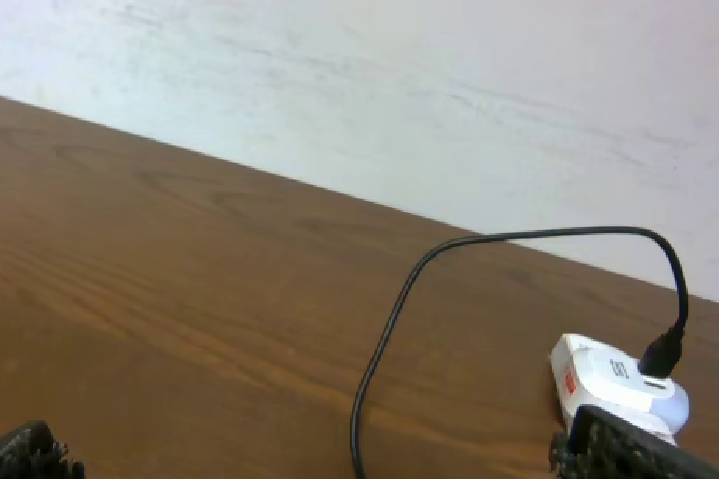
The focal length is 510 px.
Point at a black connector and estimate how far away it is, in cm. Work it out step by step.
Pixel: (663, 355)
Opposite edges: (650, 376), (677, 330)
Span in the image = √((677 − 650)² + (376 − 330)²) = 53 px
Real span ≈ 3.4 cm
Distance from the camera = focal length × real span / span in the image = 510 × 3.4 / 53 = 32.7 cm
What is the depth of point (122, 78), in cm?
62.6
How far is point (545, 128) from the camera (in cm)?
53.1
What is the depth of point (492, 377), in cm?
37.5
